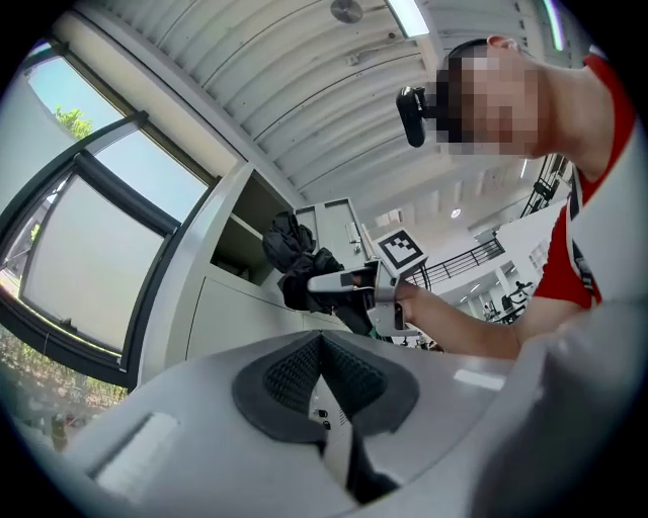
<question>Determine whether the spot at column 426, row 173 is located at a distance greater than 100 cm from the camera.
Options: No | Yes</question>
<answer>Yes</answer>
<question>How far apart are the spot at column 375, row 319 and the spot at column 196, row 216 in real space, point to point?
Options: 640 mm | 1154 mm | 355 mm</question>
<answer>1154 mm</answer>
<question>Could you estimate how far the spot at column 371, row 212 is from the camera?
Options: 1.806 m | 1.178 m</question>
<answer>1.806 m</answer>
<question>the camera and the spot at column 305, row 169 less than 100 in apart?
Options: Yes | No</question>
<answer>Yes</answer>
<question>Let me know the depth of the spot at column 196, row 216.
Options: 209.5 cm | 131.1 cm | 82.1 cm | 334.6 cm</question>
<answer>82.1 cm</answer>
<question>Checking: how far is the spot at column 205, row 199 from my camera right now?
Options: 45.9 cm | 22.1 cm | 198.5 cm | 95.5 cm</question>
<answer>95.5 cm</answer>
